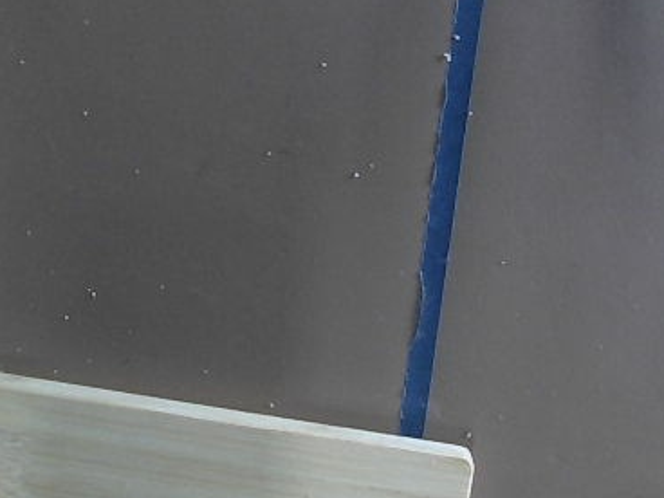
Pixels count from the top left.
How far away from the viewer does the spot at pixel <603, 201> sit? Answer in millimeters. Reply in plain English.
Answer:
The distance between the lens and the spot at pixel <603, 201> is 312 millimeters.
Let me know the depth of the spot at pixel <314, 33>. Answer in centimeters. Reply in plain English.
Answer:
Measured from the camera, the spot at pixel <314, 33> is 32 centimeters away.
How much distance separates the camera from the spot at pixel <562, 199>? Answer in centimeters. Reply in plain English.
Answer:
From the viewpoint of this photo, the spot at pixel <562, 199> is 31 centimeters away.
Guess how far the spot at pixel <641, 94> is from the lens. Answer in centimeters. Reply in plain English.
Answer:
The spot at pixel <641, 94> appears at a camera distance of 31 centimeters.
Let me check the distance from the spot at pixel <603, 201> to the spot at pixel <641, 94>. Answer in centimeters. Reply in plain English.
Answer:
The distance separating the spot at pixel <603, 201> and the spot at pixel <641, 94> is roughly 4 centimeters.
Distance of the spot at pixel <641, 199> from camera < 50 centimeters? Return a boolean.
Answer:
true
